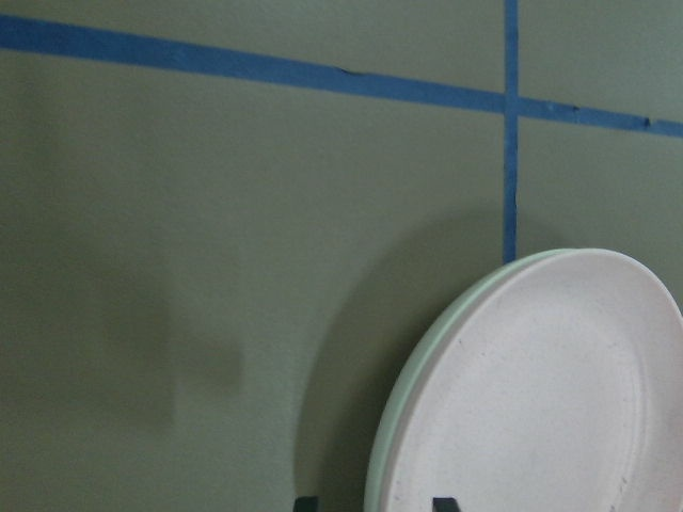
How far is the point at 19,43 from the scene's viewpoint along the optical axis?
0.493 feet

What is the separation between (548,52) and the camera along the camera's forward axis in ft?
0.870

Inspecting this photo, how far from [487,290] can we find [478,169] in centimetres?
6.8

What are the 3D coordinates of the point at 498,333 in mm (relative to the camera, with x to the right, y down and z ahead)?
(77, 36, 242)

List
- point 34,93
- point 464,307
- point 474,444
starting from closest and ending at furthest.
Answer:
1. point 34,93
2. point 464,307
3. point 474,444

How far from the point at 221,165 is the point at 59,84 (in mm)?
56

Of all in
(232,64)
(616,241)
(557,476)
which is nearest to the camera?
(232,64)

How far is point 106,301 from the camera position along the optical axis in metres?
0.168

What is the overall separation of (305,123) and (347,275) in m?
0.066

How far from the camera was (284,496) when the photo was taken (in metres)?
0.206

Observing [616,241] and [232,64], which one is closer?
[232,64]

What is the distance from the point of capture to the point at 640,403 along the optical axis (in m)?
0.301

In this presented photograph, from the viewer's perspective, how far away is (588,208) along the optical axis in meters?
0.291

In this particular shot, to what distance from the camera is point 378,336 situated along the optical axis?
22.4cm

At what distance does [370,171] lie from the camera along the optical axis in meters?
0.216

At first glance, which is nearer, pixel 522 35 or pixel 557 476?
pixel 522 35

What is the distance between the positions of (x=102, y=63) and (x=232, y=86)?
43mm

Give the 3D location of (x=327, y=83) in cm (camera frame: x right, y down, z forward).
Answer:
(-0.6, -7.1, 20.2)

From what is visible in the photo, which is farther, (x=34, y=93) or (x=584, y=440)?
(x=584, y=440)

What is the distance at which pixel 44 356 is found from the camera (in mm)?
160

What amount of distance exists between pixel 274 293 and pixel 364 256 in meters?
0.044

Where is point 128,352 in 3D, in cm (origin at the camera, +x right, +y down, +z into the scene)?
(-7.4, 3.3, 17.2)

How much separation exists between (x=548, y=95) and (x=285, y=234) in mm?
170
